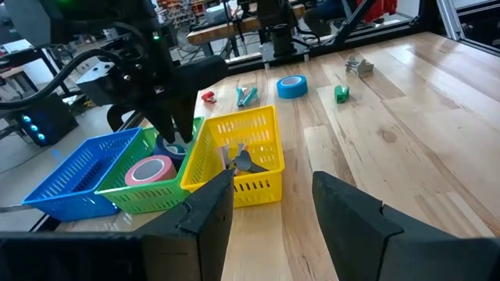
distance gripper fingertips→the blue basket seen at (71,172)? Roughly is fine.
16 inches
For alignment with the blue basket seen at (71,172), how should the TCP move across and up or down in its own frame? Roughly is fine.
left: 12 inches, down: 5 inches
